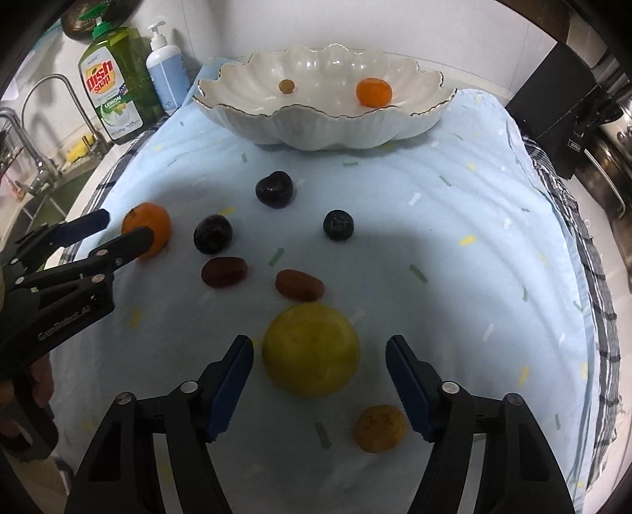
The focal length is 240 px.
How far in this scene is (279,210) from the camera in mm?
182

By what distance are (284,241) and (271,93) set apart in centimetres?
25.5

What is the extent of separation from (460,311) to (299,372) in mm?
113

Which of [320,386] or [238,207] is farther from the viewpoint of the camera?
[238,207]

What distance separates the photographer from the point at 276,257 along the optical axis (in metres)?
0.16

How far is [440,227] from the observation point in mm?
171

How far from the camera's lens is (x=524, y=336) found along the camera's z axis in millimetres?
129

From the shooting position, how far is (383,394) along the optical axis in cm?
12.2

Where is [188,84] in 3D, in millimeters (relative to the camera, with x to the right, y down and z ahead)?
(-222, -318, 274)

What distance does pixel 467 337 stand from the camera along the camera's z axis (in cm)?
13.3

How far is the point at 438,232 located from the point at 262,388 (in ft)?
0.53

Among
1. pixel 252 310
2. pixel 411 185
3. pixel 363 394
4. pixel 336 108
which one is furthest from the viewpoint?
pixel 336 108

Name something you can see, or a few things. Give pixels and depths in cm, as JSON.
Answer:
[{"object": "small brownish grape", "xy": [286, 86], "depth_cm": 26.7}, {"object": "mandarin", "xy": [156, 217], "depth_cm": 15.4}, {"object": "white scalloped bowl", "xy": [316, 127], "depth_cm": 15.2}, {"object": "small orange fruit", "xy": [373, 92], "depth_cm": 23.0}, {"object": "yellow fruit", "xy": [311, 349], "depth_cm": 9.3}, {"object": "small brown-yellow fruit", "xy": [380, 428], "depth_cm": 9.8}]

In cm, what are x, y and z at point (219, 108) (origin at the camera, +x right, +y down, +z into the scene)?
(-7.8, -12.6, 14.5)

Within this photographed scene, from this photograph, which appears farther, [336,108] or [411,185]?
[336,108]

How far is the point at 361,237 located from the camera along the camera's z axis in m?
0.17

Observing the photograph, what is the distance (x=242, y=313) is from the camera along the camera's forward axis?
0.15m

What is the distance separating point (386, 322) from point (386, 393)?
4.3 centimetres
